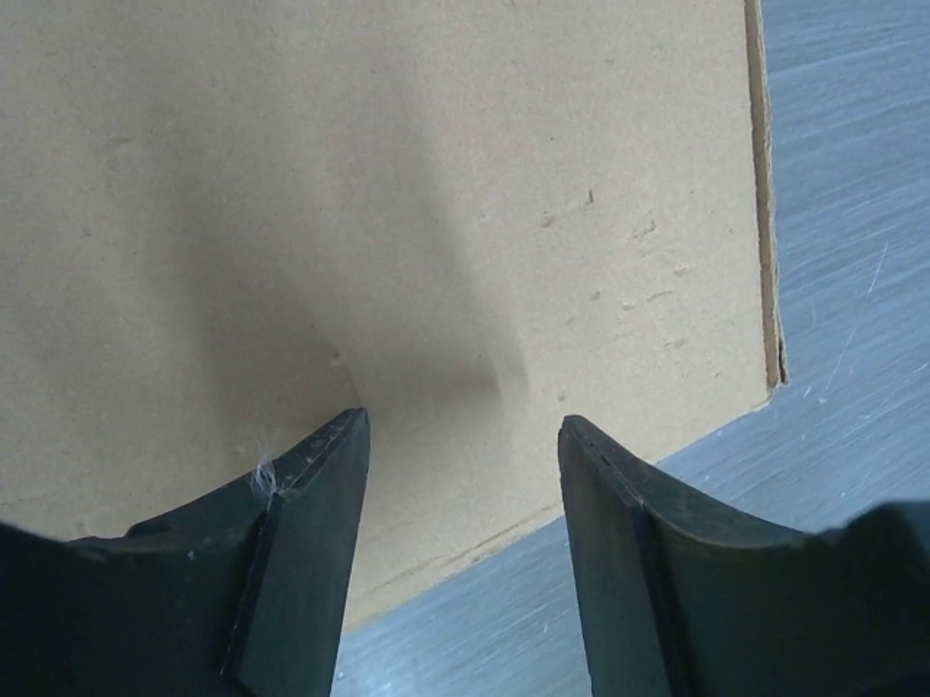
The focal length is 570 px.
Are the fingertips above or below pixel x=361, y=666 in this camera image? Above.
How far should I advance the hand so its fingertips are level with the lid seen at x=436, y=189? Roughly 4 cm.
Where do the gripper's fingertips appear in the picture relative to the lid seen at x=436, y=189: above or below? Below.
